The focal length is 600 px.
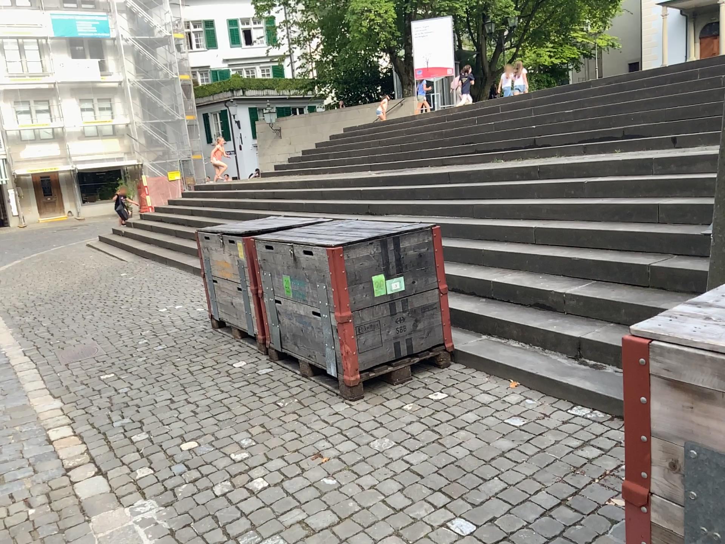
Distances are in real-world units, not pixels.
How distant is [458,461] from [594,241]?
7.61 ft

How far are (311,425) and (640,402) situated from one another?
2115 mm

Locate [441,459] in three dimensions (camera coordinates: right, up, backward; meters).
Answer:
(0.39, -0.86, -2.77)

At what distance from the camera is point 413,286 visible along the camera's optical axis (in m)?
3.72

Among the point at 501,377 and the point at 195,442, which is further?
the point at 501,377

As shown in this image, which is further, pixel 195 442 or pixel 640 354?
pixel 195 442

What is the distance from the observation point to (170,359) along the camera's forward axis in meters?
4.70

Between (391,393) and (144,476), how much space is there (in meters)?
1.42

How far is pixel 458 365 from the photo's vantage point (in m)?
3.87

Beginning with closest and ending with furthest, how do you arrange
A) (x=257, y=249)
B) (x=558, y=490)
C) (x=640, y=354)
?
(x=640, y=354) < (x=558, y=490) < (x=257, y=249)

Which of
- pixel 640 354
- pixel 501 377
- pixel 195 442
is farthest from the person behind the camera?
pixel 501 377

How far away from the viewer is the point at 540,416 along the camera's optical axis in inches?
120

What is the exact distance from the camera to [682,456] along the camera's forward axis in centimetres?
138

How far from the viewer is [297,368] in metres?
4.21

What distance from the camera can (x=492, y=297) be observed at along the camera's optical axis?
14.8 ft

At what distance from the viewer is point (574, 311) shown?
3.80 meters

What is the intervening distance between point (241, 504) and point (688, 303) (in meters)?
1.93

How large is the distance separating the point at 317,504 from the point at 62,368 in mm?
3116

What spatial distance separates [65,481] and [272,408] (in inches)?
44.6

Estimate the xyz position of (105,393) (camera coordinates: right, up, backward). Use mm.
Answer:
(-1715, -829, -4113)

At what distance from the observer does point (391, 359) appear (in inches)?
146

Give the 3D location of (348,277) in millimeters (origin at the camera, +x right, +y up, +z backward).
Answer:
(-46, -31, -3479)

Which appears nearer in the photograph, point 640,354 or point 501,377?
point 640,354
